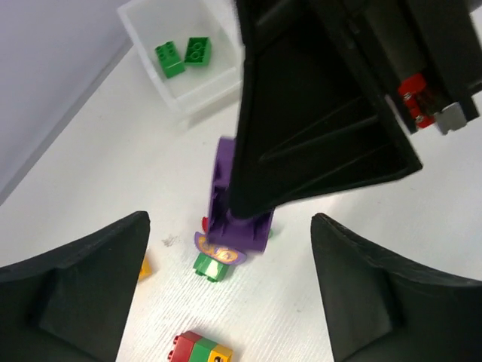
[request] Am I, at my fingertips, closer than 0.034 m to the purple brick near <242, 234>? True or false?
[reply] true
